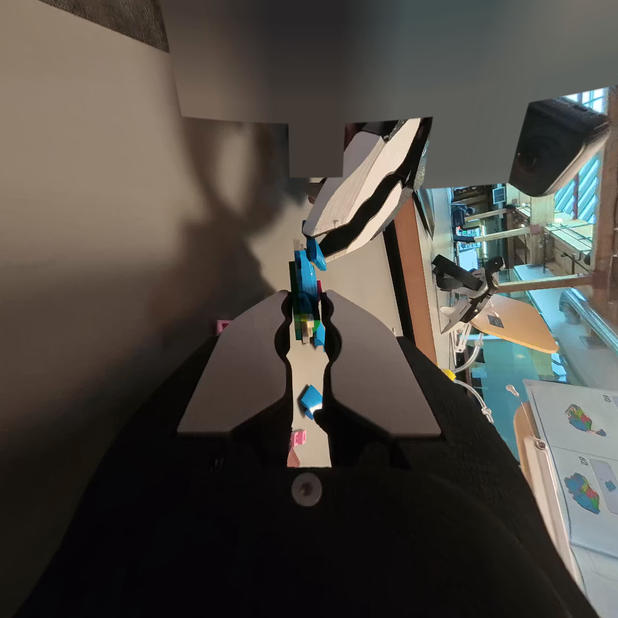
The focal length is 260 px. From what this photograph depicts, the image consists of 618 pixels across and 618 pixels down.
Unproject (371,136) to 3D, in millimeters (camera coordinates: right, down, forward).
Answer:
(30, -82, 123)

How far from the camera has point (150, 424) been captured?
6.6 cm

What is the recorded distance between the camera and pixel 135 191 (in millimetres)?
100

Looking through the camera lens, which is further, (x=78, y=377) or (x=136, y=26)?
(x=136, y=26)

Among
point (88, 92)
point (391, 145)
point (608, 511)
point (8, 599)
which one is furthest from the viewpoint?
point (608, 511)

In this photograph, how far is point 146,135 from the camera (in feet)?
0.346

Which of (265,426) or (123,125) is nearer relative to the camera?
(265,426)

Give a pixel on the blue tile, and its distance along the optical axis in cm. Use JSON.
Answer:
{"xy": [316, 257], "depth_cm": 13.1}

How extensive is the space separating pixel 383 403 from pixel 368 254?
0.951 feet

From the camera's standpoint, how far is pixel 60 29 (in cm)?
8.4

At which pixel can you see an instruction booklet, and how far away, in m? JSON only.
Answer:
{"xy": [581, 468], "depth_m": 0.310}

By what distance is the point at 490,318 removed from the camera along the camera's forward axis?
0.852m

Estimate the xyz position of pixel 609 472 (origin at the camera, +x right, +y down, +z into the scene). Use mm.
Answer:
(352, 192, 304)

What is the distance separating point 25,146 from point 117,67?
0.166 feet

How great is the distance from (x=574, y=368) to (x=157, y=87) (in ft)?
22.258

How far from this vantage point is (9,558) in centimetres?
6.6

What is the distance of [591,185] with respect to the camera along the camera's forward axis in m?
4.943

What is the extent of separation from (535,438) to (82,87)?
19.69 inches

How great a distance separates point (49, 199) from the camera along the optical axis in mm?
79

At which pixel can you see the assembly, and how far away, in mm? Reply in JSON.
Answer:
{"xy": [302, 294], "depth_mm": 118}
